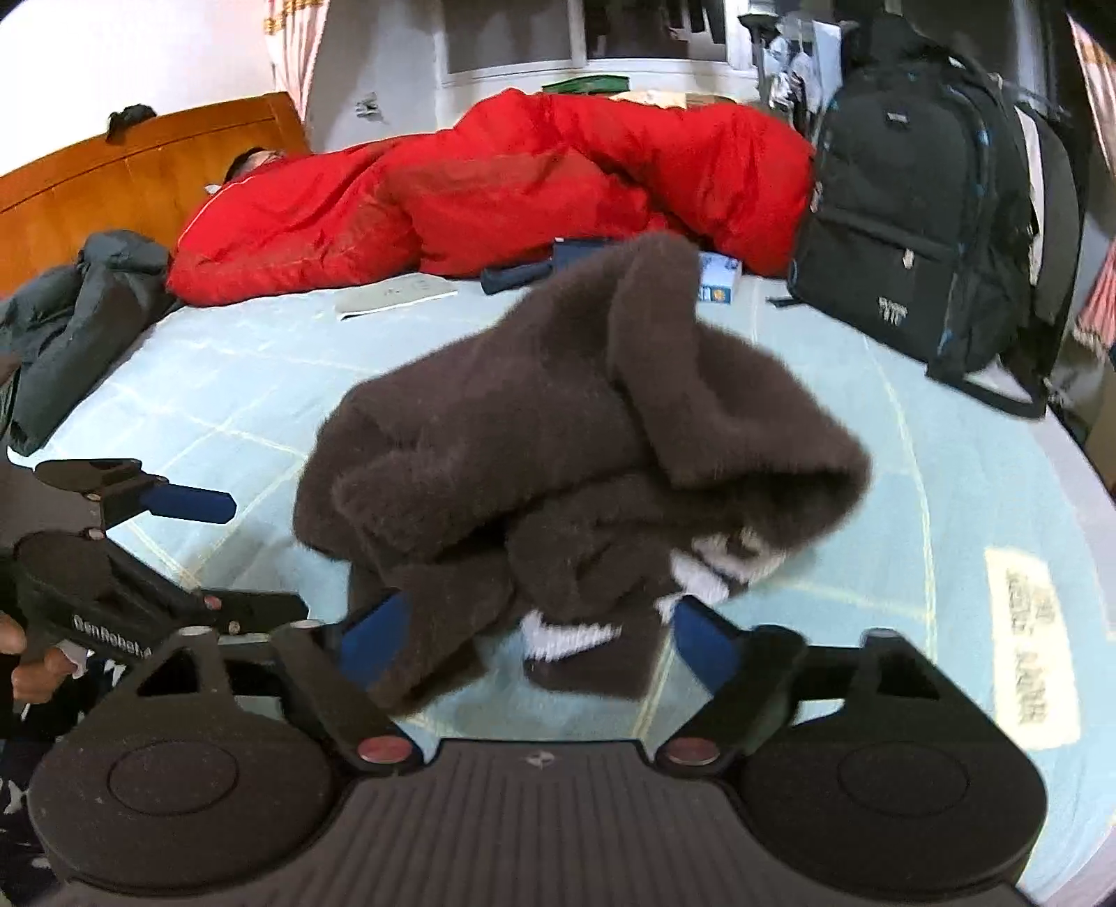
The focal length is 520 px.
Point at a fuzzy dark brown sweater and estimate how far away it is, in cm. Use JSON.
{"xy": [529, 470], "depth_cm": 20.6}
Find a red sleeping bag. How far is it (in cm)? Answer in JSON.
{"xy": [471, 197], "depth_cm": 64.7}
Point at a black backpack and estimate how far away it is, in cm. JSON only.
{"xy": [916, 234], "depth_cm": 44.7}
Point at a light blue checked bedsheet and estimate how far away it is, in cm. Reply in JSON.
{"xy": [222, 398], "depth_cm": 51.2}
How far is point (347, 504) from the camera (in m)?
0.220
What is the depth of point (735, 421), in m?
0.162
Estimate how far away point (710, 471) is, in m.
0.165
